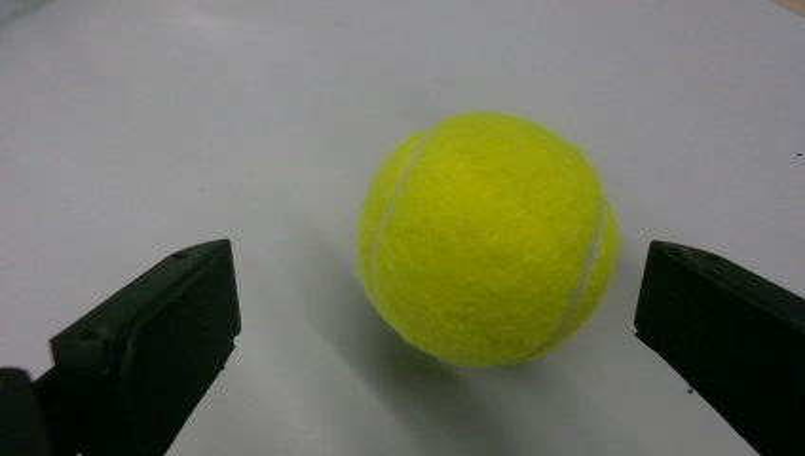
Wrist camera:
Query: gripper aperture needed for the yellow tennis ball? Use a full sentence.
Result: The real width of the yellow tennis ball is roughly 6.0 cm.
